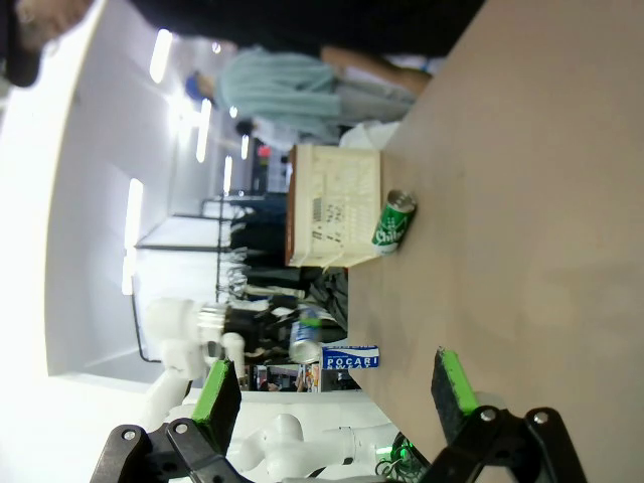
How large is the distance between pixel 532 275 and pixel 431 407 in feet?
0.976

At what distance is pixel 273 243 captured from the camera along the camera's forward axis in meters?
2.008

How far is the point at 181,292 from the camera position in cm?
238.3

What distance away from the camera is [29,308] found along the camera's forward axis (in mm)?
1765

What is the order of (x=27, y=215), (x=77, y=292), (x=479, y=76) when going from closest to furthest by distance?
(x=479, y=76)
(x=27, y=215)
(x=77, y=292)

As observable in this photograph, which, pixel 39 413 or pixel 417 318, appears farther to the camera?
pixel 39 413

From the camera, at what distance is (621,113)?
0.623ft

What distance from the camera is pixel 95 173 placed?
2.436 metres

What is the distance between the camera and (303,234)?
0.799 meters

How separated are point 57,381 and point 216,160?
385.9 centimetres

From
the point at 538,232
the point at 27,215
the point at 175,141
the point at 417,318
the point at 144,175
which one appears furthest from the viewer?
the point at 175,141

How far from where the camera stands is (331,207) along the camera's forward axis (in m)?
0.809

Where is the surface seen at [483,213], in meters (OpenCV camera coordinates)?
(0.188, -0.040, 0.402)

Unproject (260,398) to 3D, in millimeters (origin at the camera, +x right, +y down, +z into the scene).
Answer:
(-380, 902, 2053)

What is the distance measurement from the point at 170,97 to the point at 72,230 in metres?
2.124

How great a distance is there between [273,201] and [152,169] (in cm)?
198.9

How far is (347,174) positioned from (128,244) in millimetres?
2764

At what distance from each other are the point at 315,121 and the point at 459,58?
1.425 meters

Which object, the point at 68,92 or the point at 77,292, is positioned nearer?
the point at 68,92

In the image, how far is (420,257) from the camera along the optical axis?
598 mm

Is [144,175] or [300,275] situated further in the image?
[144,175]

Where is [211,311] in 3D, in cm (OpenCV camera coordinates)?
(-22.1, 12.5, 69.5)

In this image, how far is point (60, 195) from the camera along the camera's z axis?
2.058m
